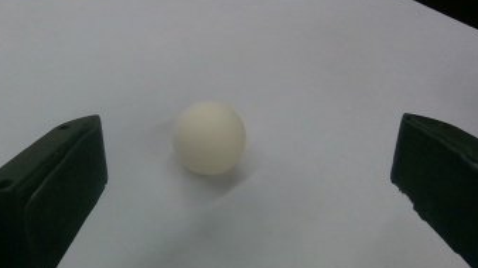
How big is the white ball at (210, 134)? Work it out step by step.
Real span: about 3.9 cm
Edge pixels: (210, 100), (210, 175)
Span in the image = 175 - 100 = 75 px
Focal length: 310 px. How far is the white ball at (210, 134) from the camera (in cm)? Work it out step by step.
Depth = focal length * real span / span in the image = 310 * 3.9 / 75 = 16.1 cm
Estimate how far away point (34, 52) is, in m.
0.228
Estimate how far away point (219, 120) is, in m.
0.156
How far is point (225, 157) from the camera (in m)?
0.156
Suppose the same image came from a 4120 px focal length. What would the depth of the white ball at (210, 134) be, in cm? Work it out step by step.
Depth = focal length * real span / span in the image = 4120 * 3.9 / 75 = 214.2 cm
